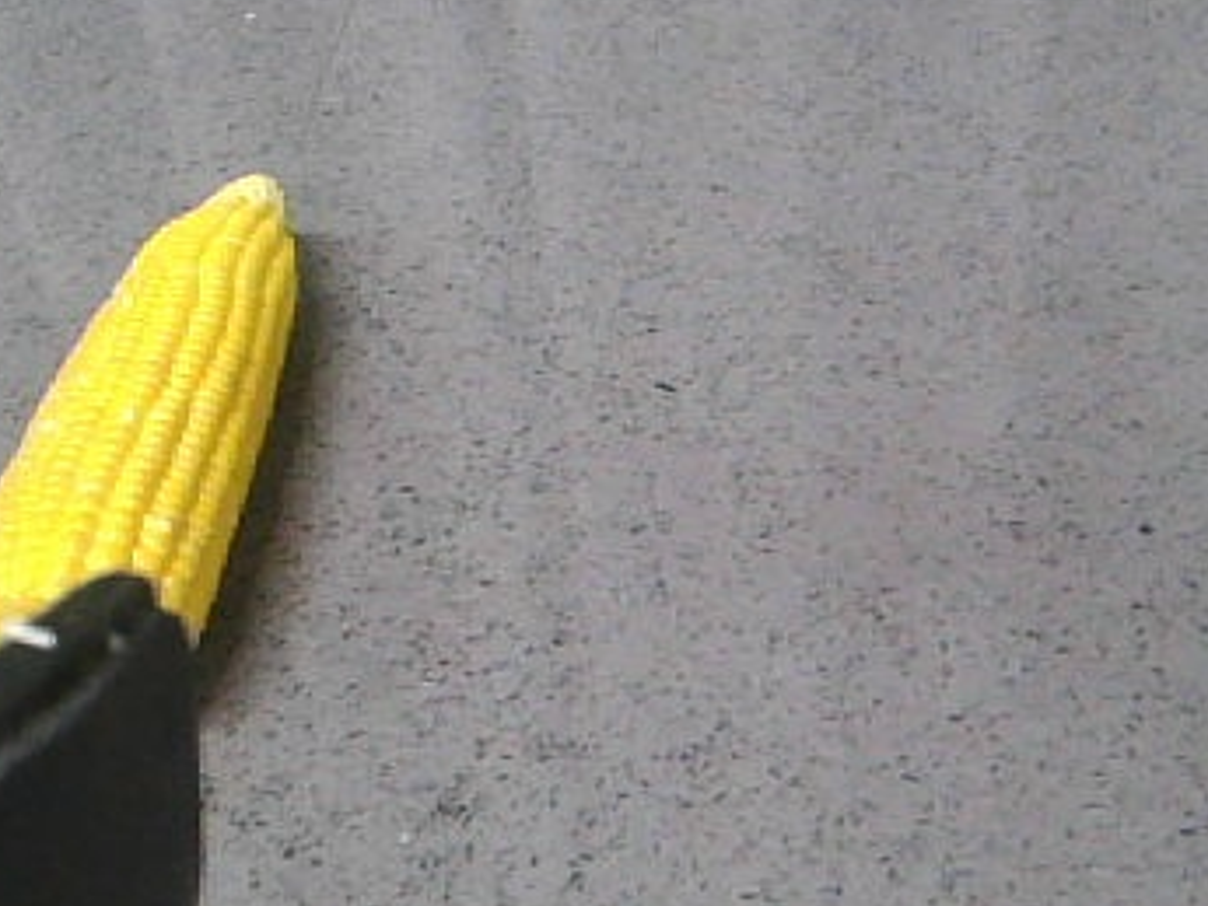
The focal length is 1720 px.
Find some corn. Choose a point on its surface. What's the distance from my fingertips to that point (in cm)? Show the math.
Where the fingertips would meet: at (765, 683), depth ≈ 11.7 cm
Corn: at (138, 459), depth ≈ 36.5 cm
Forward = object depth − fingertip depth = 36.5 − 11.7 = 24.8 cm
Right of the fingertips ≈ -12.6 cm
Down from the fingertips ≈ 2.1 cm
Straight-line distance = √(forward² + right² + down²) = √(24.8² + (-12.6)² + 2.1²) = 27.9 cm
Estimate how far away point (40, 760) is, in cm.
9.3
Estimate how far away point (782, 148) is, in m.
0.546
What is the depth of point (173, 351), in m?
0.397
